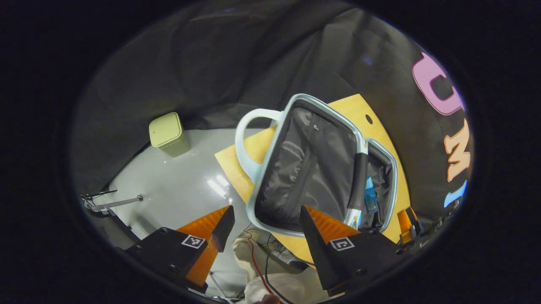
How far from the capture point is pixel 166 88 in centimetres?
33.9

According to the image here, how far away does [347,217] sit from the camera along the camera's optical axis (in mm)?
213

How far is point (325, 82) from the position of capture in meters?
0.623

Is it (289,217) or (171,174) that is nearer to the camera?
(289,217)

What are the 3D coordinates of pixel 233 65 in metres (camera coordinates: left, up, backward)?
(0.155, 0.417, -0.429)

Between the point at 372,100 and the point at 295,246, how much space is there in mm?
760

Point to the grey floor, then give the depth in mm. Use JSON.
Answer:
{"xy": [177, 181], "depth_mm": 719}

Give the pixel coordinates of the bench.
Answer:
(241, 164)

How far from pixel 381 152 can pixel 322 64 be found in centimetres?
58.5

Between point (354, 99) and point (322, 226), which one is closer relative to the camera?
point (322, 226)

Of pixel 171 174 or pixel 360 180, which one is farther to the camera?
pixel 171 174

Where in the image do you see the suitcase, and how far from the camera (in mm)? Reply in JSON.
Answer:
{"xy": [313, 169], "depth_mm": 233}

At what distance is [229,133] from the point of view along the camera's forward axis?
921 millimetres

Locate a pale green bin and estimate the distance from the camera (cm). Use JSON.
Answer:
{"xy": [168, 132], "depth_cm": 53.6}

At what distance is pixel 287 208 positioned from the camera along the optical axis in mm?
203

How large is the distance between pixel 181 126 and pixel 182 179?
0.398m

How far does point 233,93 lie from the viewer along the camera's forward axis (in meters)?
0.651

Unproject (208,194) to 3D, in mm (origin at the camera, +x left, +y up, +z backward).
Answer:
(396, -287, -765)

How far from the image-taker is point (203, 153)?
82.9 centimetres

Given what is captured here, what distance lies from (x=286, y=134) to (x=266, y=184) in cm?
10.9

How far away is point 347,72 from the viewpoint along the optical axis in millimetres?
495
